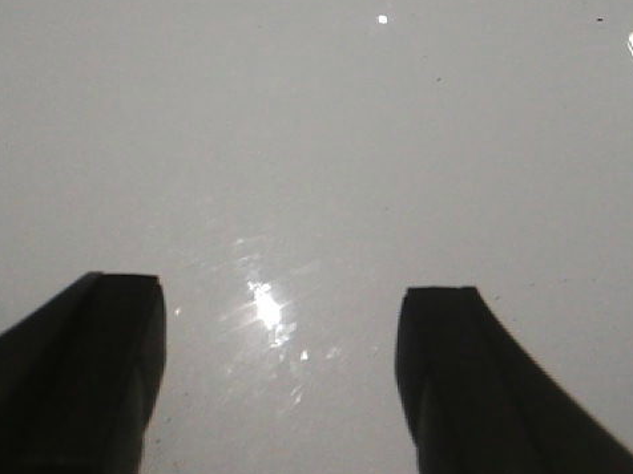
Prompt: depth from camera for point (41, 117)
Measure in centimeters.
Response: 52.0 centimeters

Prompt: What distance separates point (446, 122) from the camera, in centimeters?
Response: 50.5 centimeters

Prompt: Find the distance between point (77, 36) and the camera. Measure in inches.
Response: 22.7 inches

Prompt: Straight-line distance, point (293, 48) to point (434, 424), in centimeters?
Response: 50.7 centimeters

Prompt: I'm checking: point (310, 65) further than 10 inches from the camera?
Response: yes

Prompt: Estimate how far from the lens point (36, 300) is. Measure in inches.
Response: 16.7 inches

